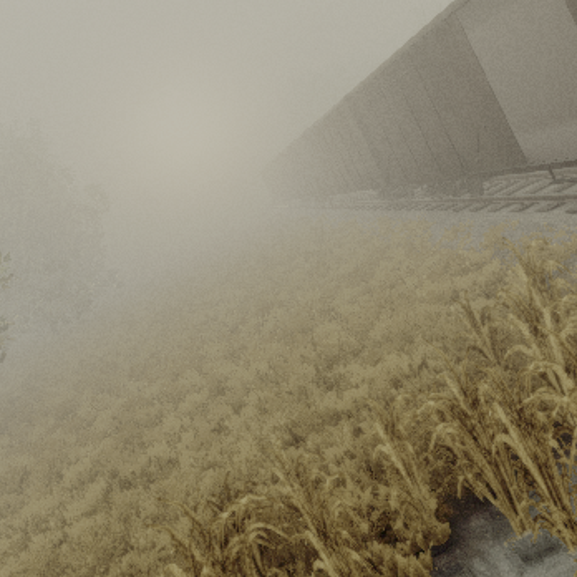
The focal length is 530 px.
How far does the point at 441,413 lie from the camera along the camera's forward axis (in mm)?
5874

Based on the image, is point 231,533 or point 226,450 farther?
point 226,450

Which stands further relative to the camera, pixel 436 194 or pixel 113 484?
pixel 436 194

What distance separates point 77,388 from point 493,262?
42.8 feet

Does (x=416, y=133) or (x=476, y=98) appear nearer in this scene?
(x=476, y=98)

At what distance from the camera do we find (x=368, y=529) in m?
5.89

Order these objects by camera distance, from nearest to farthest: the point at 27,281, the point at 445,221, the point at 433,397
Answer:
1. the point at 433,397
2. the point at 445,221
3. the point at 27,281

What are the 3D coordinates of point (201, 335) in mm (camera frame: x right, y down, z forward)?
(-2650, 1296, 16047)

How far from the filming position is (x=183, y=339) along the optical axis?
16.6m

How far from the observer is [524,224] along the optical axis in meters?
12.1

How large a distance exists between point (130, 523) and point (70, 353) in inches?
794

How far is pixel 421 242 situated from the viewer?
14830 mm

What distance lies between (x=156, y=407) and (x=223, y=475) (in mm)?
4564

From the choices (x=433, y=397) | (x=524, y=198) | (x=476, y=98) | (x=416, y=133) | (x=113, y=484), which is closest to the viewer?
(x=433, y=397)

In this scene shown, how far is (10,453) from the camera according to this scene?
1423cm

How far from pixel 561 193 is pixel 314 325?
6.17 metres

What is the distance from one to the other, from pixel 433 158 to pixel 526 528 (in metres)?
10.9

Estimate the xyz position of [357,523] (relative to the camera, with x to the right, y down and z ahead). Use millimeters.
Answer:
(632, 2231, 5781)

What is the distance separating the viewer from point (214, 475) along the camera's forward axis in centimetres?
787

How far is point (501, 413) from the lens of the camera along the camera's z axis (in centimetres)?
477

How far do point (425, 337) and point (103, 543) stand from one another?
5898 mm
